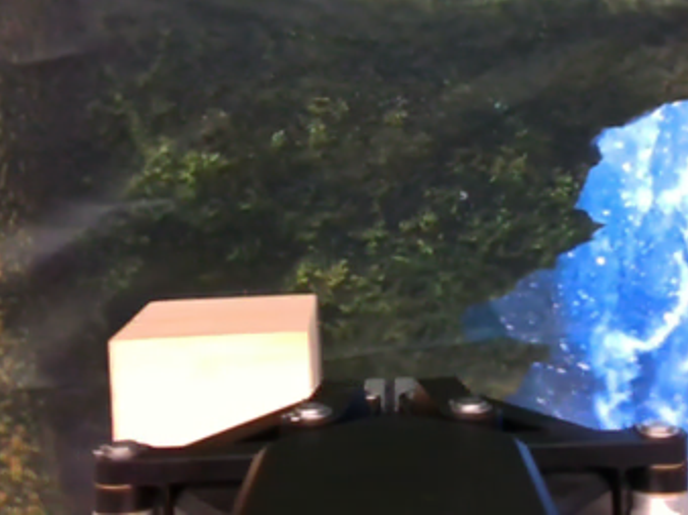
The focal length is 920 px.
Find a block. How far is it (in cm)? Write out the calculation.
Position in the image: (212, 365)
Edges: (108, 376), (320, 366)
Apparent size = √((320 - 108)² + (376 - 366)²) = 212 px
Actual size ≈ 6.4 cm
Distance = focal length · actual size / apparent size = 920 · 6.4 / 212 = 27.8 cm
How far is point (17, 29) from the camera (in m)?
0.328
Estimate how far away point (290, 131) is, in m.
0.335
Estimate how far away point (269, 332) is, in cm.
28.3
